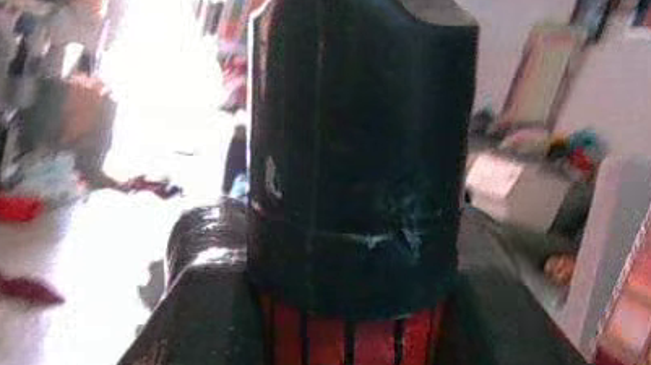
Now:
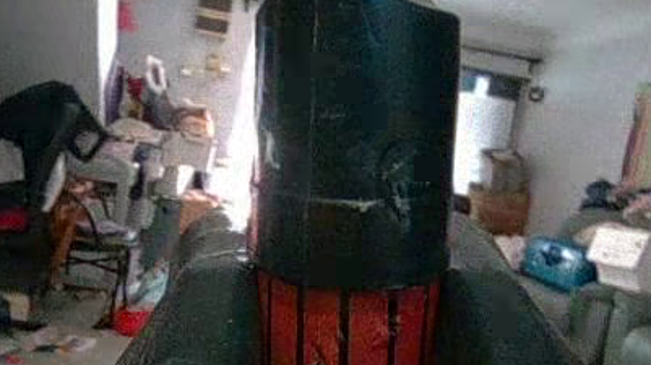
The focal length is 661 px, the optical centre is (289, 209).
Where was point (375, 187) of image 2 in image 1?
moved
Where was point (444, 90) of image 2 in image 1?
on the gripper
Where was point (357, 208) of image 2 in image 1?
moved
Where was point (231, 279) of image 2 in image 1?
on the gripper
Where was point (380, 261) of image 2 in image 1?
on the gripper
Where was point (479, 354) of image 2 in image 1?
on the gripper
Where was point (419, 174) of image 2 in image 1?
on the gripper
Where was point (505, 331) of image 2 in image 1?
on the gripper
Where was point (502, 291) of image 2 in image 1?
on the gripper
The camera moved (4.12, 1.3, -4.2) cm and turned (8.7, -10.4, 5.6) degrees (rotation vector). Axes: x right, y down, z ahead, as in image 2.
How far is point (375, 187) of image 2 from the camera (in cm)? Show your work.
Same point in image 1: it moved, so can't triangulate
Depth by eye ≈ 6.7 cm
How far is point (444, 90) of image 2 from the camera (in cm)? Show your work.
Same point in image 1: it moves with the camera, so can't triangulate
Depth by eye ≈ 6.8 cm
